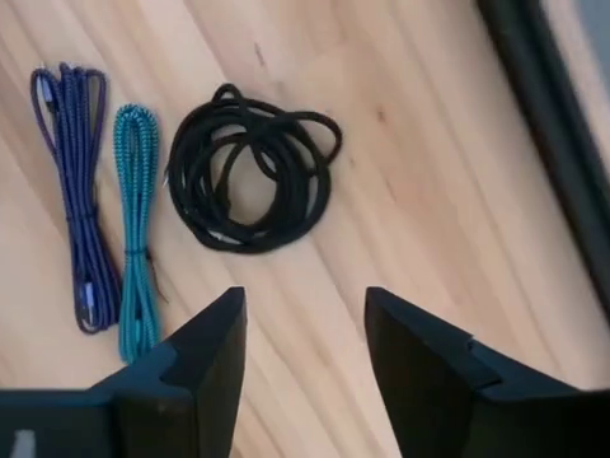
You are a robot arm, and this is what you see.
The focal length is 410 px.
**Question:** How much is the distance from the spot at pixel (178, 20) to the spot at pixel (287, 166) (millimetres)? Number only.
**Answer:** 102

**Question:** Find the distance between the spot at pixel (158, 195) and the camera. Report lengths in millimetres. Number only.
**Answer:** 249

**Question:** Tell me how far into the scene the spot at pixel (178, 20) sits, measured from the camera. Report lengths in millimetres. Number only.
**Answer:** 227

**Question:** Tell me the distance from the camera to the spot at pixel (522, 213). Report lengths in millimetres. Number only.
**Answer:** 244

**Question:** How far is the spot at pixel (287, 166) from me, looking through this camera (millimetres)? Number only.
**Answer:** 229

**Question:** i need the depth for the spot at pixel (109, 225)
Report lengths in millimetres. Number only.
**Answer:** 254

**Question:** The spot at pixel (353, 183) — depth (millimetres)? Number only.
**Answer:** 244

